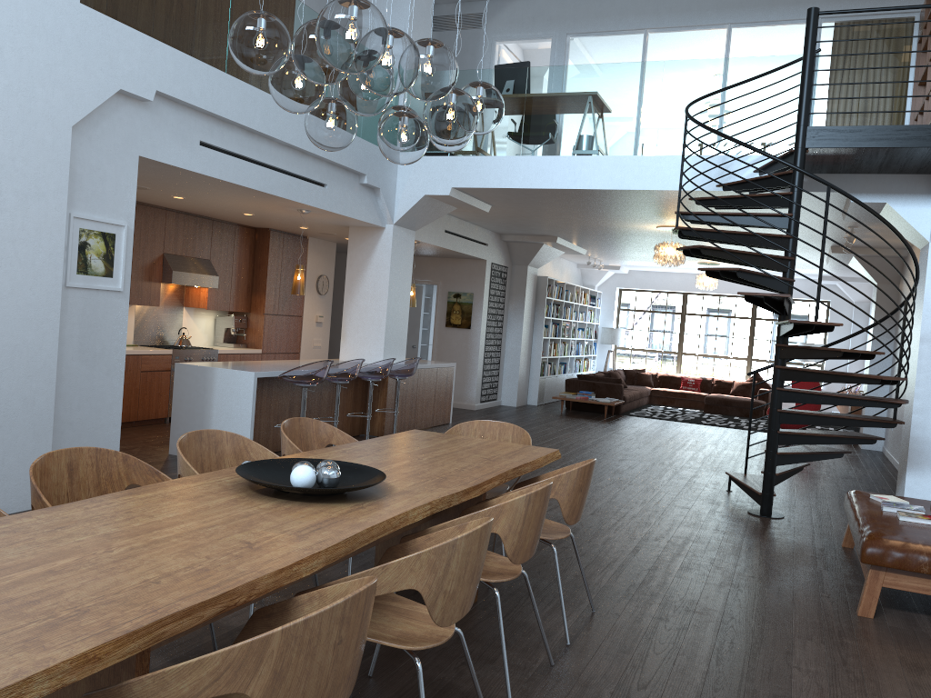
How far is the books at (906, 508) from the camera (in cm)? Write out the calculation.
Opposite edges: (881, 506), (925, 510)
Physical size ~ 29.1 cm
Size in the image = sqrt((925 - 881)**2 + (510 - 506)**2) = 44 px
Focal length ~ 810 px
Depth = focal length * physical size / size in the image = 810 * 29.1 / 44 = 535.7 cm
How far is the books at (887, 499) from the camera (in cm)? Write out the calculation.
Opposite edges: (870, 498), (907, 501)
Physical size ~ 26.1 cm
Size in the image = sqrt((907 - 870)**2 + (501 - 498)**2) = 37 px
Depth = focal length * physical size / size in the image = 810 * 26.1 / 37 = 571.4 cm
